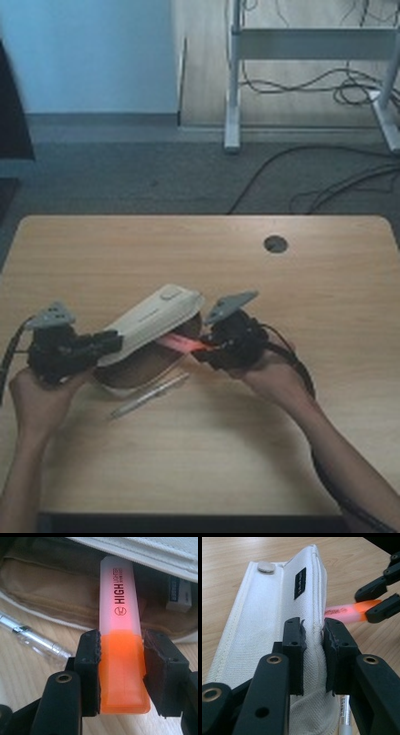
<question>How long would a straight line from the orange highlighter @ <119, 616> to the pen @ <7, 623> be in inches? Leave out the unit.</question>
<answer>4.4</answer>
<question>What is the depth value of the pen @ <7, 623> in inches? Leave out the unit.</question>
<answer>6.7</answer>
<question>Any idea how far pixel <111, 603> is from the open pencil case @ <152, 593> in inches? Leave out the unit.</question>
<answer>3.3</answer>
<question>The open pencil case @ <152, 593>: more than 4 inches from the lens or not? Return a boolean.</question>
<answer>True</answer>
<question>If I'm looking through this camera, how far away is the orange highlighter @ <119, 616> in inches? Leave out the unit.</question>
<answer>3.9</answer>
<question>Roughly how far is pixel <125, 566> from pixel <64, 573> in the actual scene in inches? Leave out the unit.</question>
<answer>3.1</answer>
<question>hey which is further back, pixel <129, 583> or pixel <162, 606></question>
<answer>pixel <162, 606></answer>
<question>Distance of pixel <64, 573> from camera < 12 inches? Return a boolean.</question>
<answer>True</answer>
